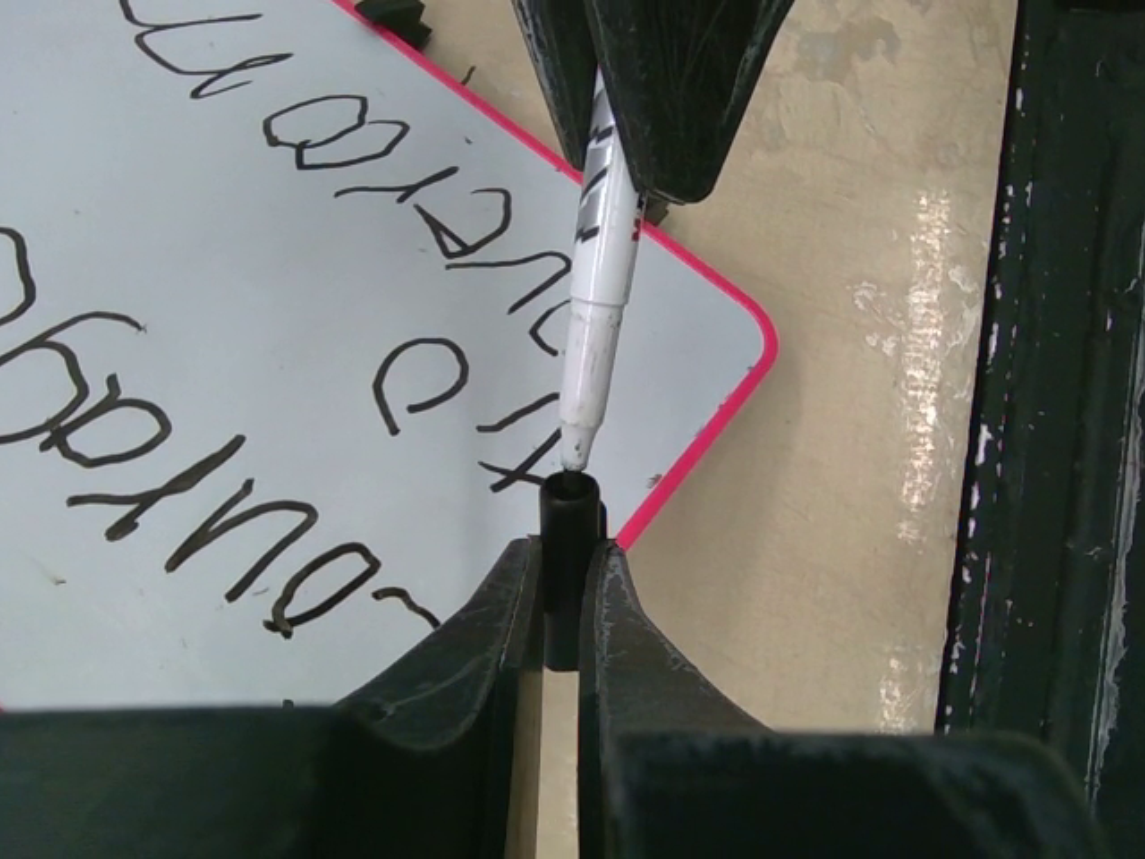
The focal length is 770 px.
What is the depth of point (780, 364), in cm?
35.0
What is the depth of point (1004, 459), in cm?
33.4
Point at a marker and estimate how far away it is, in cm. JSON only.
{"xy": [610, 210], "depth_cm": 11.5}
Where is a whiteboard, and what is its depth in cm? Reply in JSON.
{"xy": [204, 237], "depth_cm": 26.7}
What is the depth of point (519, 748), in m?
0.085
